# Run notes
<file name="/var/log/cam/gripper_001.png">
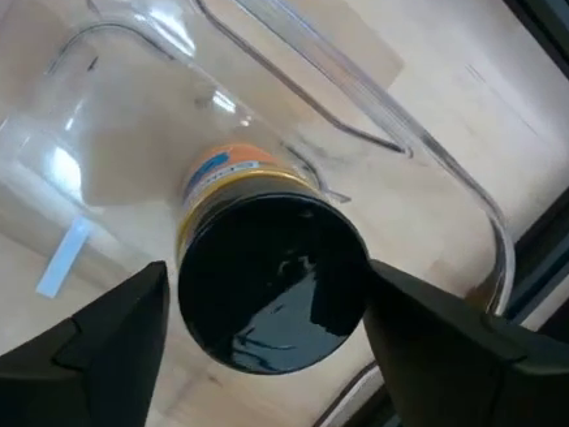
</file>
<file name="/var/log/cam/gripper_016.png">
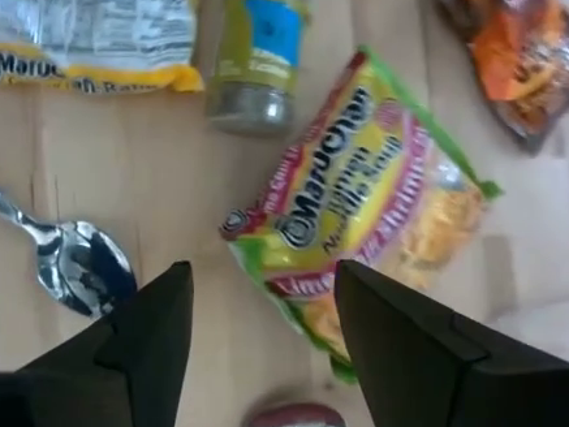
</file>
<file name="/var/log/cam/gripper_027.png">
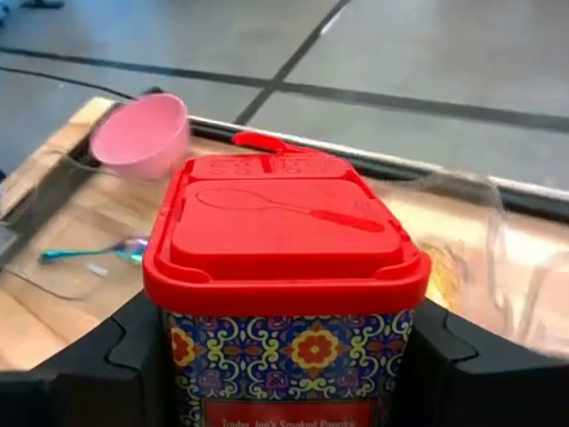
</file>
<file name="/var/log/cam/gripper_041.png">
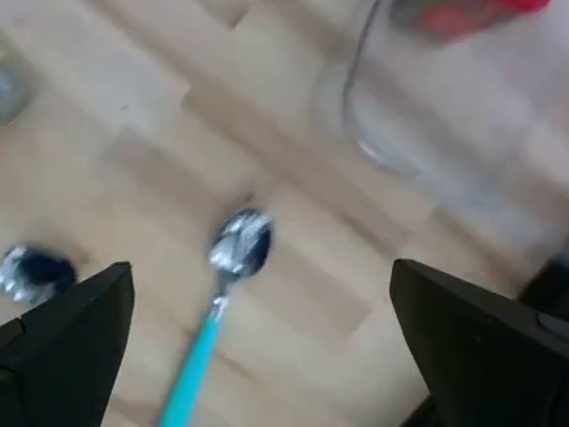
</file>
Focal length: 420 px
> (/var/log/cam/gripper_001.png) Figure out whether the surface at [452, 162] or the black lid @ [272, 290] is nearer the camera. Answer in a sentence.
Of the black lid @ [272, 290] and the surface at [452, 162], the one in front from the camera's view is the black lid @ [272, 290].
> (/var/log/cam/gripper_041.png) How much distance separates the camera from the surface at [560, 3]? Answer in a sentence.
Seen from the camera, the surface at [560, 3] lies at a depth of 30 centimetres.
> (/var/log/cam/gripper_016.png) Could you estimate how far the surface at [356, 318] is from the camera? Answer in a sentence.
Measured from the camera, the surface at [356, 318] is 11 centimetres away.
